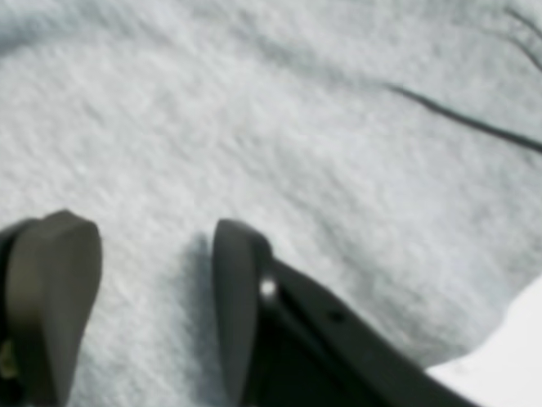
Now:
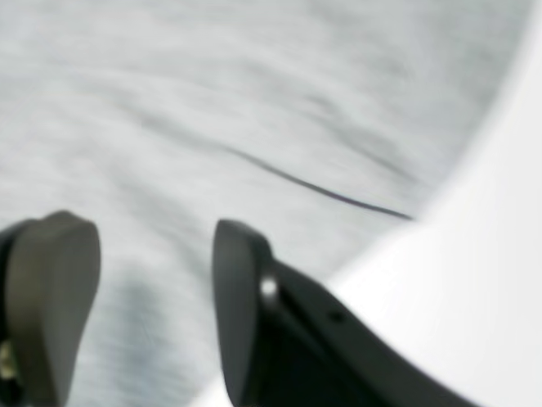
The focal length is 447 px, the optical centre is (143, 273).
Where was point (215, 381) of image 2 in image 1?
hidden
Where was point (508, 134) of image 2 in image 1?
out of view
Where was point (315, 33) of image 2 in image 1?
out of view
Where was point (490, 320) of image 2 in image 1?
out of view
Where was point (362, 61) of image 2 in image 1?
out of view
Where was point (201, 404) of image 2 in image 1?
out of view
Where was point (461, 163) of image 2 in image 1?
out of view
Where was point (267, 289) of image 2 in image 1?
on the gripper
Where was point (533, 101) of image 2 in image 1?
out of view
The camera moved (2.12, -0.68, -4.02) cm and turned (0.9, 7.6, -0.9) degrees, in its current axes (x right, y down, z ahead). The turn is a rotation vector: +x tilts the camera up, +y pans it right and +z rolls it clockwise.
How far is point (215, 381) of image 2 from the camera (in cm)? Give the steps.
Match in image 1: hidden, so can't triangulate
Estimated depth ~ 17.3 cm
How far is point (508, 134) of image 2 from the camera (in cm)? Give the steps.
Match in image 1: out of view, so can't triangulate
Estimated depth ~ 20.7 cm
